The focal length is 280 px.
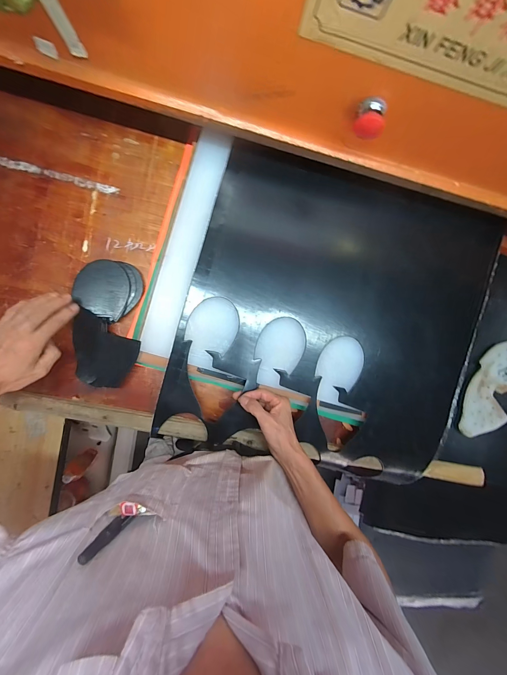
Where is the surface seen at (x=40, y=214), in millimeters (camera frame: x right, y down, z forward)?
(-388, -223, 503)

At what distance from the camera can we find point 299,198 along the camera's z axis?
0.52m

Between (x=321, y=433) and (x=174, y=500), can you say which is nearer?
(x=174, y=500)

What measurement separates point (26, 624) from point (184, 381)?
328 millimetres

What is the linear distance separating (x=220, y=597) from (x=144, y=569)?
0.266ft

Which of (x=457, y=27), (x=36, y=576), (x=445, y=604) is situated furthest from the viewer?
(x=445, y=604)

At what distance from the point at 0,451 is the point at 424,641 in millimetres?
2745

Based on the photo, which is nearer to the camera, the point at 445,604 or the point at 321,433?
the point at 321,433

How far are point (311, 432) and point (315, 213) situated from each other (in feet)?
1.37

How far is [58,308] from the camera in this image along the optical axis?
43.4 centimetres

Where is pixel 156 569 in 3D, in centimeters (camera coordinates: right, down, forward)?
(-8.2, 19.5, 23.3)

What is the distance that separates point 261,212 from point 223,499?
464 mm

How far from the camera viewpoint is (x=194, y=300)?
500mm

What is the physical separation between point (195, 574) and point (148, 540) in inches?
2.67

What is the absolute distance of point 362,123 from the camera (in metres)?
0.35

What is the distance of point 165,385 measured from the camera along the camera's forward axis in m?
0.50

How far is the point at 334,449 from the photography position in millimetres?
546

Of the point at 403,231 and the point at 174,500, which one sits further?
the point at 403,231

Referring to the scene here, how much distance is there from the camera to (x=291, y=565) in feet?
0.86

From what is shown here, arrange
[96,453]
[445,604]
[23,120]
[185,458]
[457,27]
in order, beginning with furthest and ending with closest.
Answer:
[445,604] → [96,453] → [23,120] → [185,458] → [457,27]

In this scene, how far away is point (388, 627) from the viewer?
0.28 metres

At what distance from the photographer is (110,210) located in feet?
1.70

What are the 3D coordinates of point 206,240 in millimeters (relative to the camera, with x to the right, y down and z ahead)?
(-85, -175, 496)
